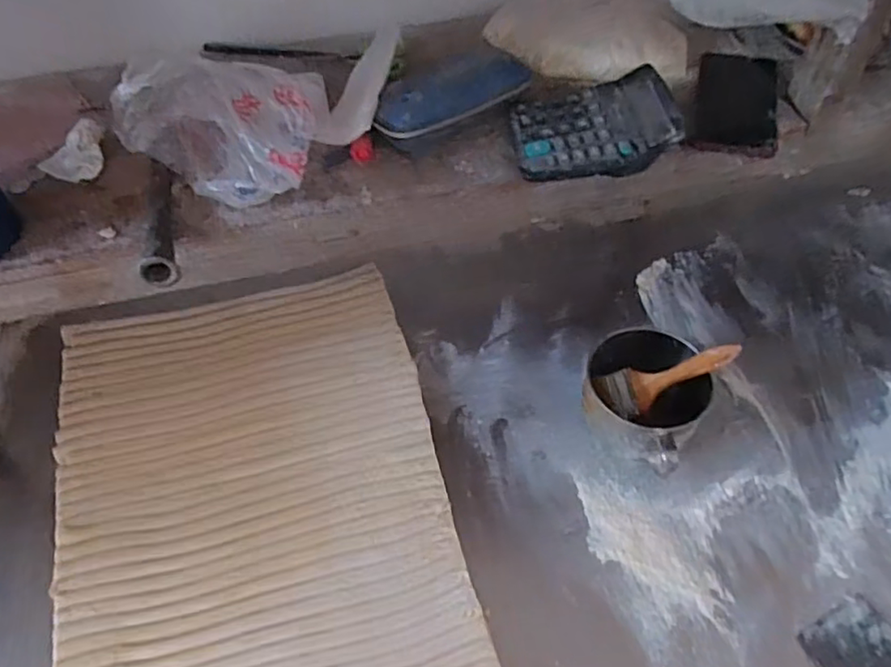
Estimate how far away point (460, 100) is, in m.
0.60
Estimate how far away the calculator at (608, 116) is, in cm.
60.2
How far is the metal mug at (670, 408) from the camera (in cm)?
77.3
